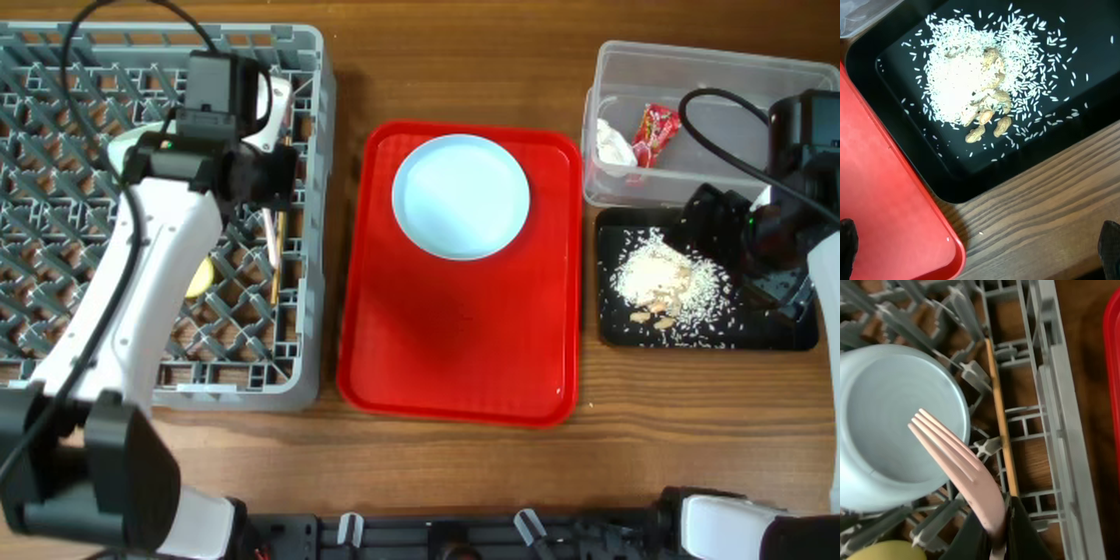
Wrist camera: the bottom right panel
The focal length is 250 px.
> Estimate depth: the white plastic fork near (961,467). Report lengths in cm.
8.2
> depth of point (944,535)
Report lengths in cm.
25.5
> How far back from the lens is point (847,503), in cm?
14.8
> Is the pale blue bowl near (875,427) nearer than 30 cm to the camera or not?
yep
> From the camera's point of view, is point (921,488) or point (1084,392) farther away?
point (1084,392)
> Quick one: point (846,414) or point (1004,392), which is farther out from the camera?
point (1004,392)
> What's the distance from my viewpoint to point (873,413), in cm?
13.9
